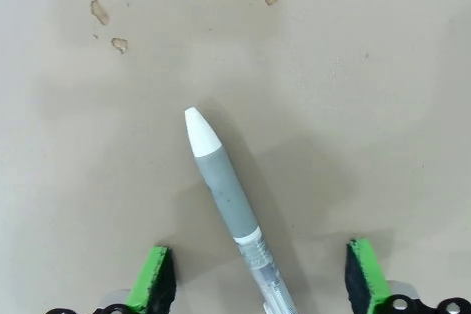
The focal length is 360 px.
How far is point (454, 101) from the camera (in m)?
0.128
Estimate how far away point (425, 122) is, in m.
0.131
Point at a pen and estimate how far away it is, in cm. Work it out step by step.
Location: (216, 171)
Edge pixels: (236, 242), (261, 231)
Size in the image = √((261 - 236)² + (242 - 231)²) = 27 px
True size ≈ 1.0 cm
Distance = focal length · true size / size in the image = 360 · 1.0 / 27 = 13.3 cm
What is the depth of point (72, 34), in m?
0.114
